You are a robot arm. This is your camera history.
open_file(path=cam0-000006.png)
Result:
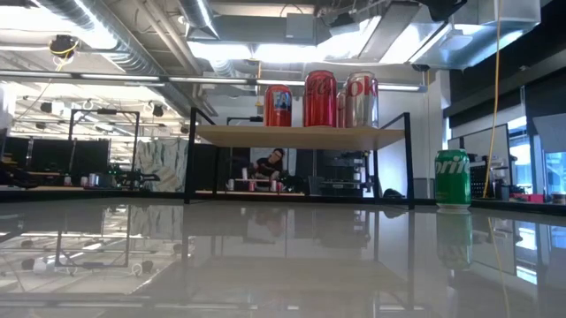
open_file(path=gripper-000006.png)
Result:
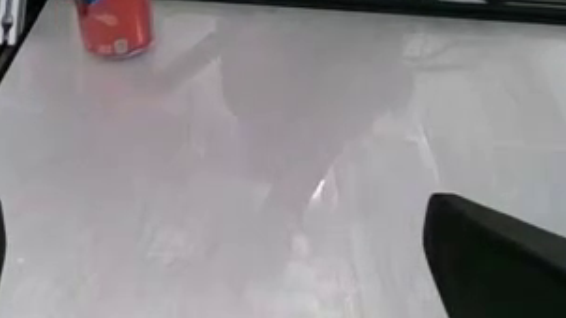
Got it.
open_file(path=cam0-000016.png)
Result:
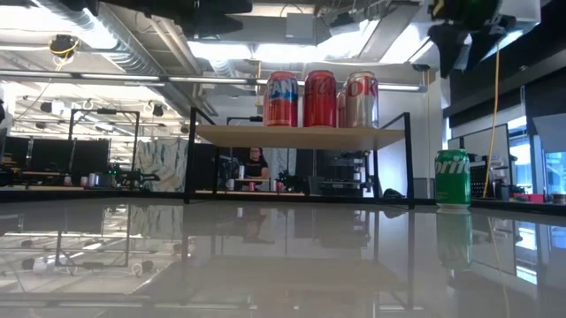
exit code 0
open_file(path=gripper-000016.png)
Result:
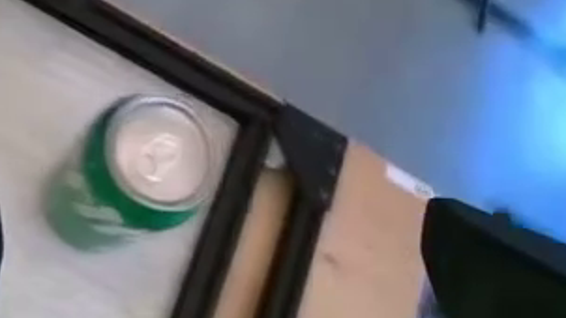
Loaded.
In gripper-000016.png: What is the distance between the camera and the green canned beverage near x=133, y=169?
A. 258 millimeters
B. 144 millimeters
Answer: A.
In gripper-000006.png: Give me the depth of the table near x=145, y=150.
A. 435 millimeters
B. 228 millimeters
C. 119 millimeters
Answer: A.
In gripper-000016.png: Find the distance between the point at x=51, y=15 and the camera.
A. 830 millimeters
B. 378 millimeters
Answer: B.
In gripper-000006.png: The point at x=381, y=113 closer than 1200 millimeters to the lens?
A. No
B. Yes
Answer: B.
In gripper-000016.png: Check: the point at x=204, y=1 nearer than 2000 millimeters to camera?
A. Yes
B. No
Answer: A.
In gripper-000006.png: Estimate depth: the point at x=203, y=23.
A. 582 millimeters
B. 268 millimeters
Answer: A.
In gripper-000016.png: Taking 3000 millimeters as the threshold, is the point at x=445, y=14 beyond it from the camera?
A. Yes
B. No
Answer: B.
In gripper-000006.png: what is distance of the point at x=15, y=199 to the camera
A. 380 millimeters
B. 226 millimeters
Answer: A.
